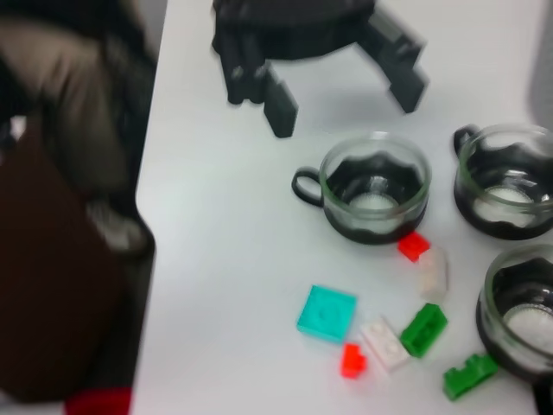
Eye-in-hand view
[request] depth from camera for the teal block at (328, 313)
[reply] About 34.7 cm.
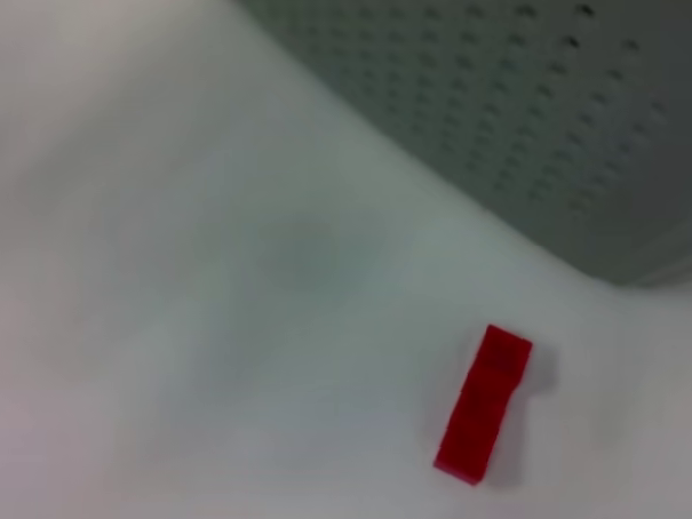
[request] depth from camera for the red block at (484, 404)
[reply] About 22.9 cm.
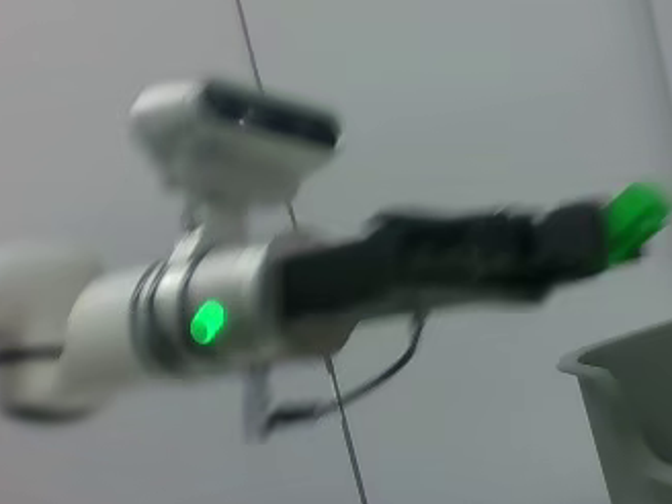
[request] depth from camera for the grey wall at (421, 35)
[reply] About 92.2 cm.
